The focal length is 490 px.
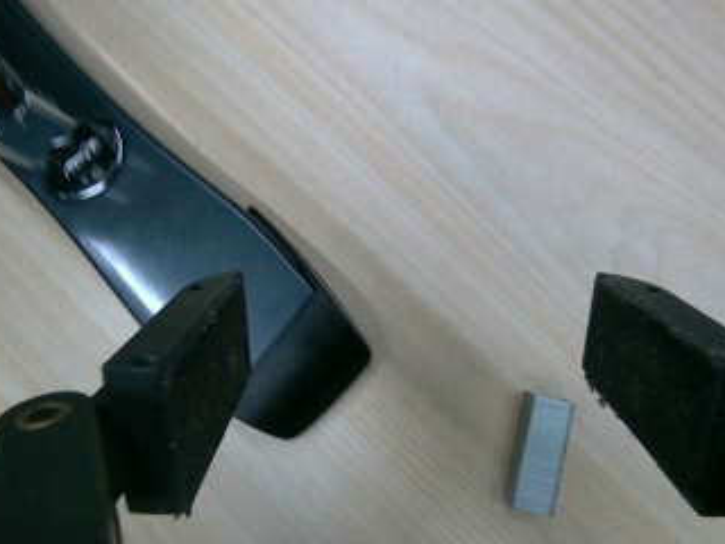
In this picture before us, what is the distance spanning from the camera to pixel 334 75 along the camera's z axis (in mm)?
170

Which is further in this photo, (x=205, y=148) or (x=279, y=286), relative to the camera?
(x=205, y=148)

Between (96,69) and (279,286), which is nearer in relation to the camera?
(279,286)

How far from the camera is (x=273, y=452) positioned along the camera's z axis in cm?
15.9

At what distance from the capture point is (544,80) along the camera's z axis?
0.16 metres

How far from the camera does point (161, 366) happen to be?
0.07 m

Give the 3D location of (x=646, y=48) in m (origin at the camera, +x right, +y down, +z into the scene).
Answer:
(0.096, -0.076, 0.163)

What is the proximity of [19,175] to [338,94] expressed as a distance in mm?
106

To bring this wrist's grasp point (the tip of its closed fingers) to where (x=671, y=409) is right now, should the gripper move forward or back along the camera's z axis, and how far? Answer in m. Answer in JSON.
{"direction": "back", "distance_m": 0.038}

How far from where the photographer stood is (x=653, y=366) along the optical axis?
0.257 ft

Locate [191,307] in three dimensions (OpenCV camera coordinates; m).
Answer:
(-0.029, 0.006, 0.083)

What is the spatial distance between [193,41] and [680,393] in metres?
0.18

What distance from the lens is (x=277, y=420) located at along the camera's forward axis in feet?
0.49

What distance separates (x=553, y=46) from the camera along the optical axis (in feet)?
0.54

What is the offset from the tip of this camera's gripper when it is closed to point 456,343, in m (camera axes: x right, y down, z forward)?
(0.019, 0.017, 0.047)

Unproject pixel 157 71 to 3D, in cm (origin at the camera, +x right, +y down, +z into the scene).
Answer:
(-7.2, -7.1, 17.5)

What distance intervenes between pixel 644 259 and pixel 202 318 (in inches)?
5.54

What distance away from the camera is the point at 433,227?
6.41 inches

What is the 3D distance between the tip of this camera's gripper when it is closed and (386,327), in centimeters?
5.0

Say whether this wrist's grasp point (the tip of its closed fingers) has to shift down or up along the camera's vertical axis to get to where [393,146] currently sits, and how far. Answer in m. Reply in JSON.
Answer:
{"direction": "up", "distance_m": 0.049}

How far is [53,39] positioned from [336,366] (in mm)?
141

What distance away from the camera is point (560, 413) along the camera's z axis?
144 millimetres

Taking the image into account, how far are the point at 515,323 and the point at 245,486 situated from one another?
10.2 centimetres

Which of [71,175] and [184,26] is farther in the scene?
[184,26]

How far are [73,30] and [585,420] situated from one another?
222 millimetres
